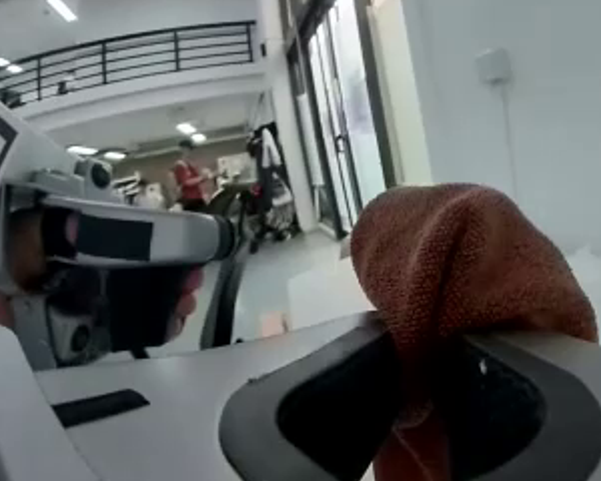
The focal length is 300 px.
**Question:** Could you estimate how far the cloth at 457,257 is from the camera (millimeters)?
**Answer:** The camera is 89 mm from the cloth at 457,257.

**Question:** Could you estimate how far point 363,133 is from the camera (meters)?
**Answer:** 2.214 m.

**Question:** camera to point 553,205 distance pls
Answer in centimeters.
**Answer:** I'd say 55.1 cm.

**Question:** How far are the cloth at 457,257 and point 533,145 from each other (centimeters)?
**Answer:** My estimate is 71.5 cm.

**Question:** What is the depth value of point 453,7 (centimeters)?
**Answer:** 63.0 cm, roughly.

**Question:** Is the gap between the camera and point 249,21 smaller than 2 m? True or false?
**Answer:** false

